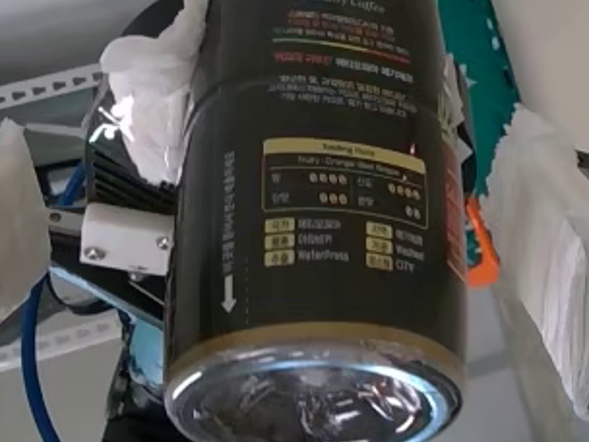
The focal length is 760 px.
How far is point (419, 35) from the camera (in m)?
0.189
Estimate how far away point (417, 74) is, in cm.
17.9
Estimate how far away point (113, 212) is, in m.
0.261
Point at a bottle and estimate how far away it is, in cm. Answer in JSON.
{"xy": [318, 194], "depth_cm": 15.0}
